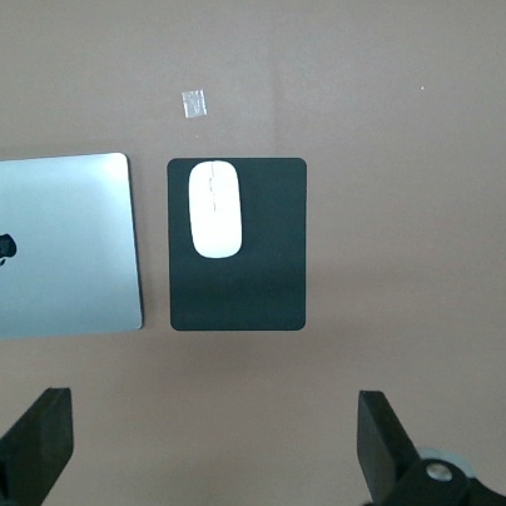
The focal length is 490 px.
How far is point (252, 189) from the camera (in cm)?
57.1
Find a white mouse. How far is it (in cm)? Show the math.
Position in the image: (213, 188)
Edge pixels: (211, 162), (218, 257)
Size in the image = √((218 - 211)² + (257 - 162)²) = 95 px
Actual size ≈ 11.0 cm
Depth = focal length × actual size / size in the image = 490 × 11.0 / 95 = 56.7 cm
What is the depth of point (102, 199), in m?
0.564
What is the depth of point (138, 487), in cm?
60.9
